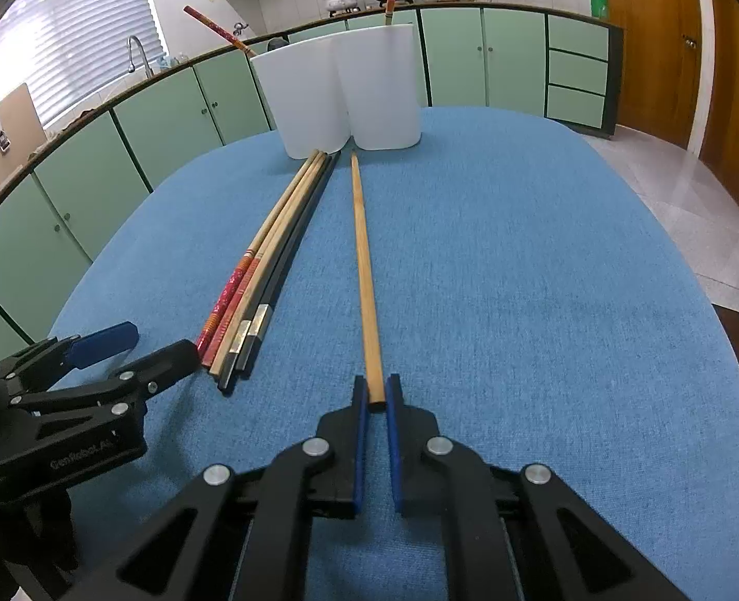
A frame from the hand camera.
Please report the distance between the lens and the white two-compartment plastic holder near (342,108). 26.6 cm
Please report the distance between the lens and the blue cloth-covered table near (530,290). 14.7 cm
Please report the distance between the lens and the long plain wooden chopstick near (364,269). 17.0 cm
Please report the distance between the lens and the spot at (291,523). 5.0 cm
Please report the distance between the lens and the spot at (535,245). 16.6 cm
